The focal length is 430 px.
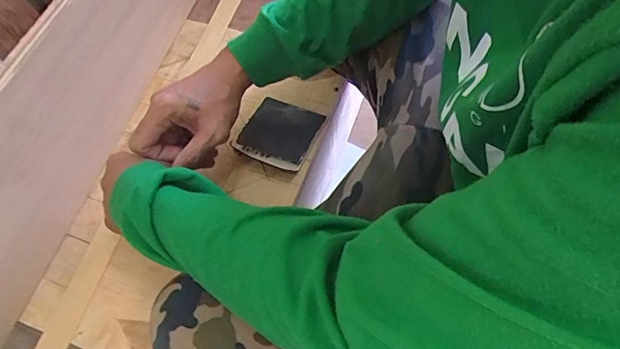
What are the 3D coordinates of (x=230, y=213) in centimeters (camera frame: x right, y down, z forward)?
(-6.0, 3.0, 32.8)

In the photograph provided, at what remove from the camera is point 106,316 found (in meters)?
0.47

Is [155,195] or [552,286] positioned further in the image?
[155,195]

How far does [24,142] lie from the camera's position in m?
0.44

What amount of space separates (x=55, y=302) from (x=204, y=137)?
25.0cm

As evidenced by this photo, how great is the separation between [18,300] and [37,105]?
8.26 inches

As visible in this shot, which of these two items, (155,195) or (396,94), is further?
(396,94)

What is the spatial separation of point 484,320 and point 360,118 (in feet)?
2.35

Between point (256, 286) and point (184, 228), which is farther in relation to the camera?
point (184, 228)

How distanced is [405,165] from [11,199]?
1.286 ft

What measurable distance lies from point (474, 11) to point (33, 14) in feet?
3.03

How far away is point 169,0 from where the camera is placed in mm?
659

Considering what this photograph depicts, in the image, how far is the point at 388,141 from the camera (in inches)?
16.53

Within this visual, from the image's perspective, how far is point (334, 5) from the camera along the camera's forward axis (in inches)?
17.90

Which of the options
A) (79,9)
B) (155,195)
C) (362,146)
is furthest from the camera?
(362,146)

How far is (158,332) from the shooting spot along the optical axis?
34.1cm

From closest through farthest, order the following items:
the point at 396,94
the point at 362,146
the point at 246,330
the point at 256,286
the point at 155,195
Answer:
the point at 256,286 → the point at 246,330 → the point at 155,195 → the point at 396,94 → the point at 362,146

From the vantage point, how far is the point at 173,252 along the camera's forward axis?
346 mm

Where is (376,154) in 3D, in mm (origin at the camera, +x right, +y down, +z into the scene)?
(64, -19, 417)

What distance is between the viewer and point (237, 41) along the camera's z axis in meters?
0.46

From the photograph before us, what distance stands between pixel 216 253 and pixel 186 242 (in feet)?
0.12

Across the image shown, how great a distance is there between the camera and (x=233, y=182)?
1.816 ft

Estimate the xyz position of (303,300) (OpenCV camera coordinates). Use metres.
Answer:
(-0.004, 0.072, 0.249)
